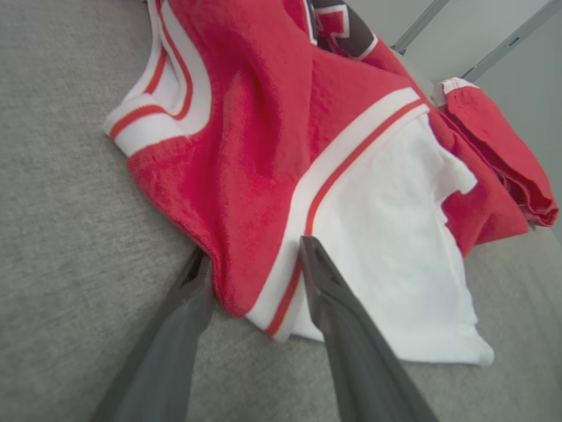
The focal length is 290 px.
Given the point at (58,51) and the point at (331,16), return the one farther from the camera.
Of the two, the point at (58,51) and the point at (331,16), the farther is the point at (331,16).
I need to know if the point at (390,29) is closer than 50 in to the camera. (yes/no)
Yes
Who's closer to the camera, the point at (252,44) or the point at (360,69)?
Comparing the point at (252,44) with the point at (360,69), the nearer to the camera is the point at (252,44).
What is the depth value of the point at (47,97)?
Measured from the camera, the point at (47,97) is 3.9 in away.
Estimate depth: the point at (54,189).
The point at (54,189) is at a depth of 3.3 in.
